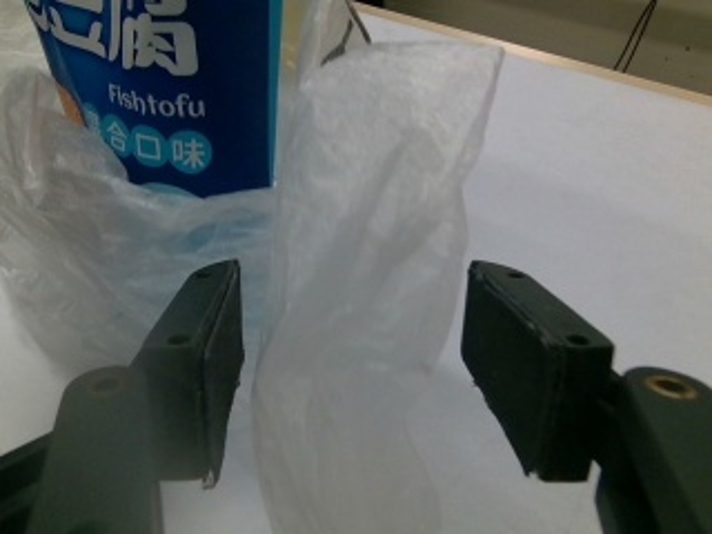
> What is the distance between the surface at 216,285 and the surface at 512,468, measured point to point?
The straight-line distance between the surface at 216,285 and the surface at 512,468 is 14.6 centimetres.
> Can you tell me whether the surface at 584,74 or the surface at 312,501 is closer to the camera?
Of the surface at 584,74 and the surface at 312,501, the one in front from the camera's view is the surface at 312,501.
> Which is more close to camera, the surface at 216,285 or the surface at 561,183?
In the comparison between the surface at 216,285 and the surface at 561,183, the closer to the camera is the surface at 216,285.
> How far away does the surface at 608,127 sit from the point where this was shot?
Relative to the camera, the surface at 608,127 sits at a depth of 36.8 centimetres.
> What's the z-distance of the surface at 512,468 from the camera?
The distance between the lens and the surface at 512,468 is 18.5 centimetres.
